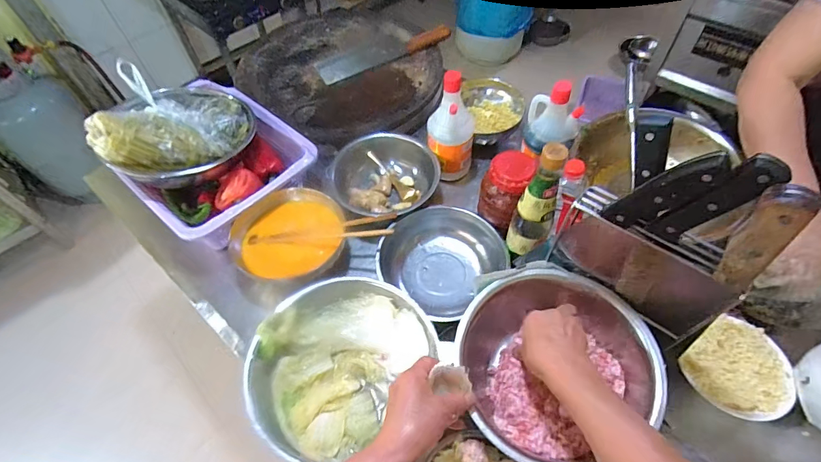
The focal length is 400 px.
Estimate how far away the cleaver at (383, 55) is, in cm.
98.6
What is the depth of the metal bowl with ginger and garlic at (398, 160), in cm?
77.8
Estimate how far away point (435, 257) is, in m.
0.668
